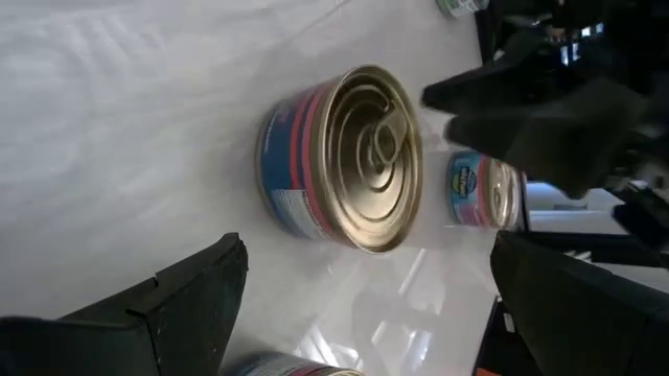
[request] depth from camera for pixel (117, 241)
Use centimetres. Leave out the unit.
[reply] 11.2
[request] Which object has the greater depth, pixel (504, 21) or pixel (540, 28)?
[reply] pixel (504, 21)
[request] How far away does pixel (586, 102) sit from the point where this was shot, in centimetres? Leave out the unit.
[reply] 15.4
[request] Pixel (371, 32) and pixel (299, 348): which is further from the camera?
[reply] pixel (371, 32)
